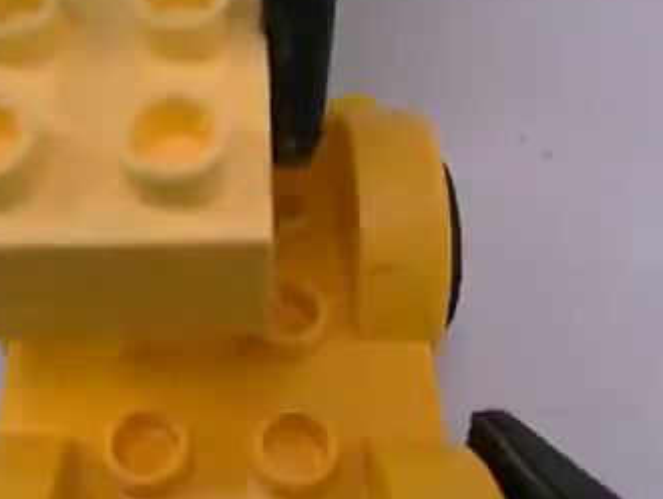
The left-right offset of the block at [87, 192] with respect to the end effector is 1.2 cm left.
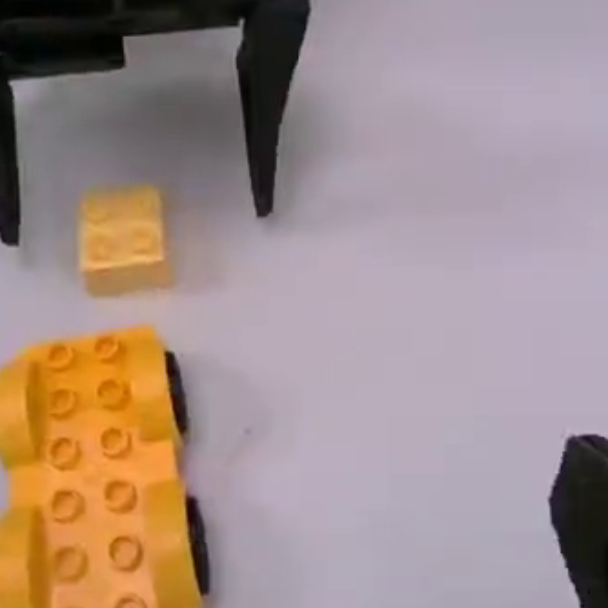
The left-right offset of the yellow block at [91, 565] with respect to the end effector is 3.5 cm left.
